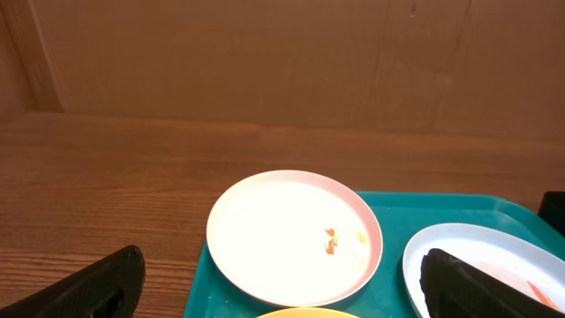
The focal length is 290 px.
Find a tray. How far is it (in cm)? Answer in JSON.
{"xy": [407, 212], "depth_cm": 38.3}
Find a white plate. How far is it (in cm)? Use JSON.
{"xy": [277, 213], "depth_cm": 35.1}
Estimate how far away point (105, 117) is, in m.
0.604
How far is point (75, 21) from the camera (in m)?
0.531
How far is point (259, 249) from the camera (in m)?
0.306
